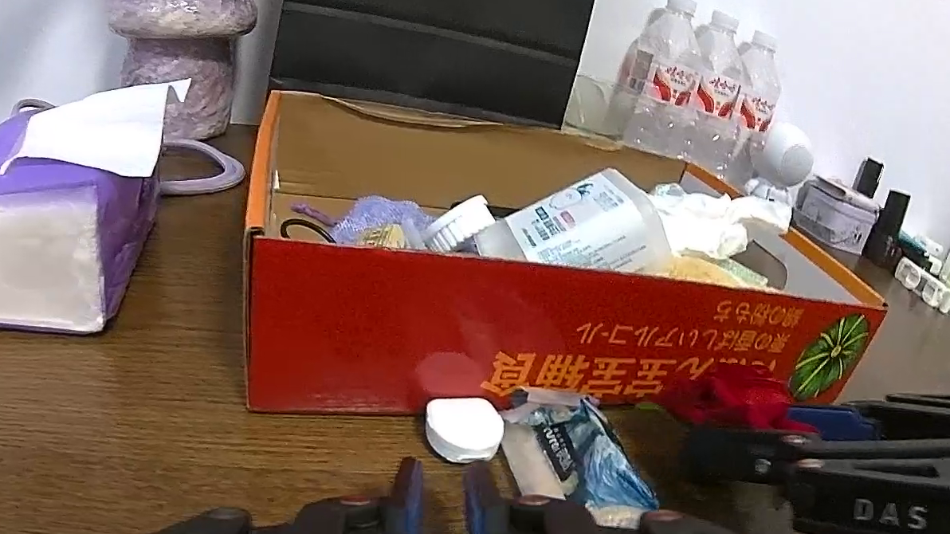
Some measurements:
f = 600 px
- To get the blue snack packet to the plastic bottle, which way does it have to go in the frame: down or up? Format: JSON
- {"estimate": "up"}
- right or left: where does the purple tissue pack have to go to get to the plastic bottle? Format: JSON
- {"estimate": "right"}
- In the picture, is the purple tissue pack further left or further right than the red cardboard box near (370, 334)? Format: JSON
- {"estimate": "left"}
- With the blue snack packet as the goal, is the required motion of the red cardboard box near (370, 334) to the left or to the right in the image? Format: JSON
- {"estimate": "right"}
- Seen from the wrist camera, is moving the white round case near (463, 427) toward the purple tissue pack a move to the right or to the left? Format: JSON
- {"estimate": "left"}
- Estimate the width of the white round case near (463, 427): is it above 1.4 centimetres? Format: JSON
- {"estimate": true}
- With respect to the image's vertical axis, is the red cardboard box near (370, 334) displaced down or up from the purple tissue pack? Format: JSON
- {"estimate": "down"}
